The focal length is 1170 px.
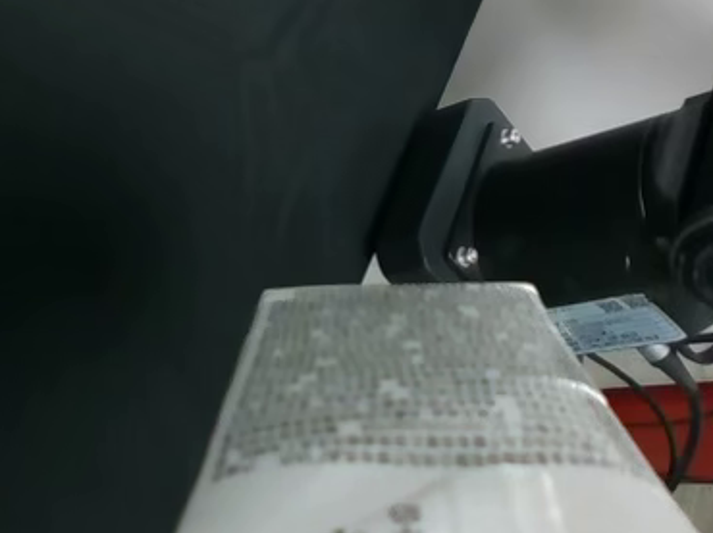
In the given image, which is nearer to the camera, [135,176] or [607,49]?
[135,176]

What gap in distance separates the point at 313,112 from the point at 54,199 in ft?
0.393

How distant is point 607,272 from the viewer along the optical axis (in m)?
0.411

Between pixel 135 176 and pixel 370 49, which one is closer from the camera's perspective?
pixel 135 176

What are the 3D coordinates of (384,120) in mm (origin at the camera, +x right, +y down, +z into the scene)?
(11, -59, 479)

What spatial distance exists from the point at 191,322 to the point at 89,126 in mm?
73

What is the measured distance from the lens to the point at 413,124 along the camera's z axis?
0.490m

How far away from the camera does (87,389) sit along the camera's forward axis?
1.207ft

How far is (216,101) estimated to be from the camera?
0.417 m

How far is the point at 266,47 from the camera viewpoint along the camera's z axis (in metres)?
0.436

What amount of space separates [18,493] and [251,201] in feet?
0.444

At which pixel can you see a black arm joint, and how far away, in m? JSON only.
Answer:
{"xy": [688, 216], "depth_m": 0.367}

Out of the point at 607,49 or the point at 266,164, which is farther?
the point at 607,49

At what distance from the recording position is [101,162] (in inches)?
15.00

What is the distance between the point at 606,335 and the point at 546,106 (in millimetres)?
338

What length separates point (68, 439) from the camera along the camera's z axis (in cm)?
36.1

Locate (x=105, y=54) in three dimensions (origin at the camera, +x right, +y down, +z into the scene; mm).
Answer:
(-82, -69, 386)

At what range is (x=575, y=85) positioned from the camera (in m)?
0.763
